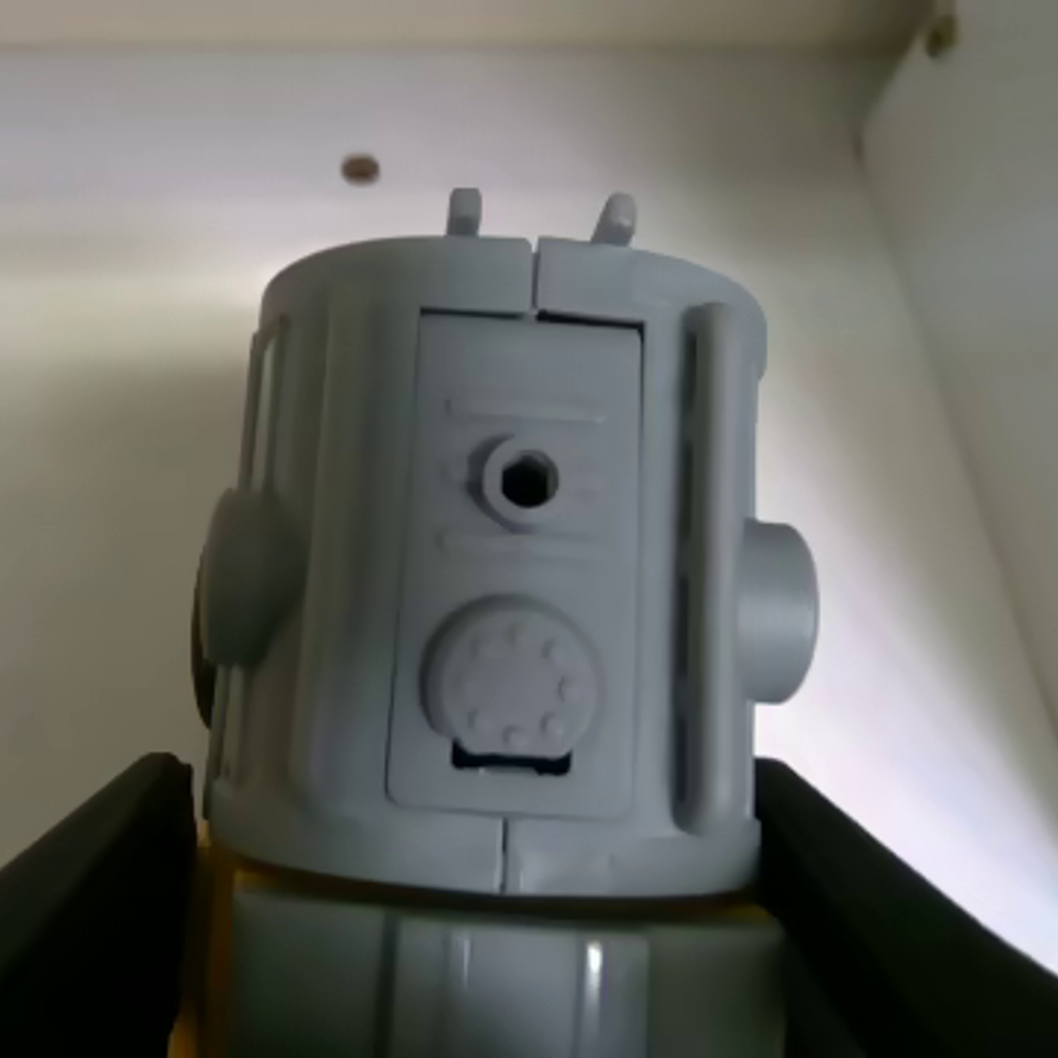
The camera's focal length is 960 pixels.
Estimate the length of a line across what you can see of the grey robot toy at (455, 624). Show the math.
True span ≈ 4.8 cm
Edge pixels: (201, 624), (815, 624)
Apparent span = 815 - 201 = 614 px
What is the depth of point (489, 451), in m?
0.07
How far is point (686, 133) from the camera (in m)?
0.20
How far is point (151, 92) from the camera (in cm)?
20.0
